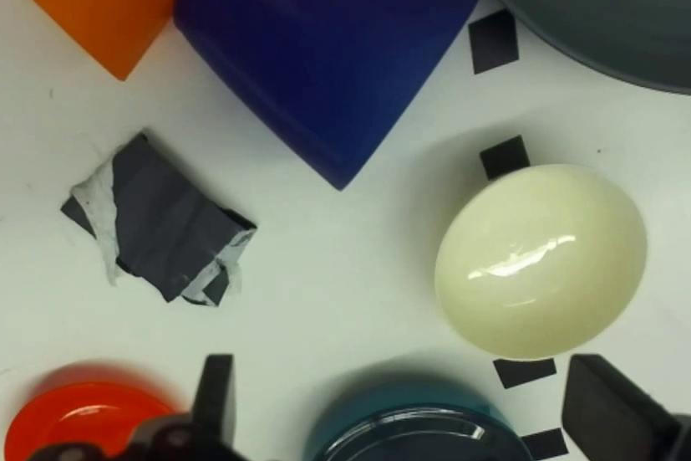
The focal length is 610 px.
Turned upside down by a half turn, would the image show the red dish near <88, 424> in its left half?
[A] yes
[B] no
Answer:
[B] no
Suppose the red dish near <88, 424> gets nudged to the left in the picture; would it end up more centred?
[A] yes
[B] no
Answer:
[B] no
